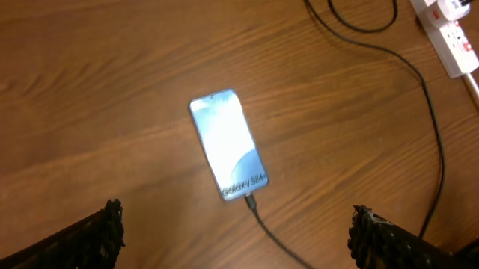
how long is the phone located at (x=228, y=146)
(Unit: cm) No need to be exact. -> 16 cm
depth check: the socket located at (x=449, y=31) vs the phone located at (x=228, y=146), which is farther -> the socket
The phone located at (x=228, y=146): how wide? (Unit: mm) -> 74 mm
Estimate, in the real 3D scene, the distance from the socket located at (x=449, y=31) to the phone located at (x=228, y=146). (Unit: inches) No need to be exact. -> 20 in
